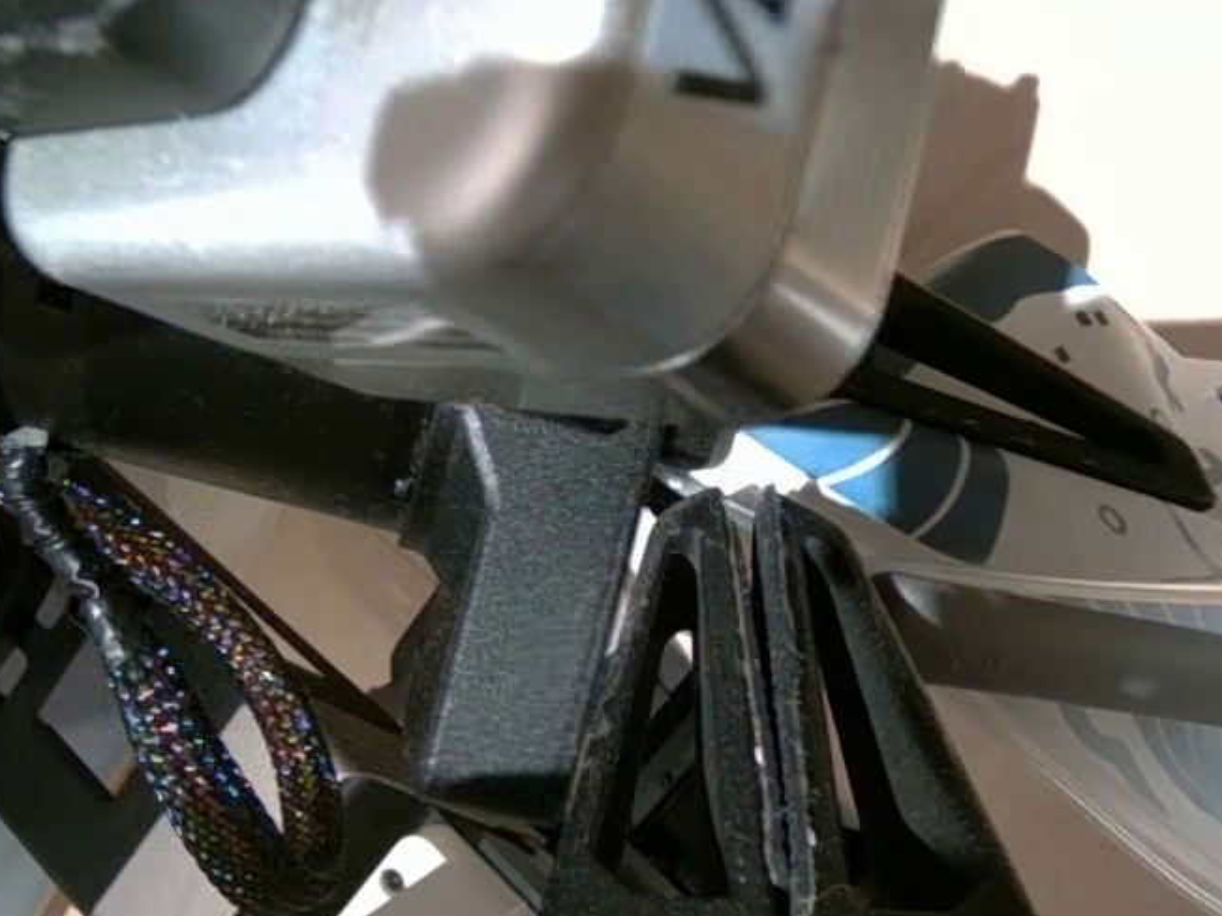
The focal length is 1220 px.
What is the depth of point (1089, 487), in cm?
15.7
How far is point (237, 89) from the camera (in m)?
0.06
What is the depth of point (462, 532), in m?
0.13
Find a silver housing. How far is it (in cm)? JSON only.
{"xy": [537, 199], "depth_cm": 4.9}
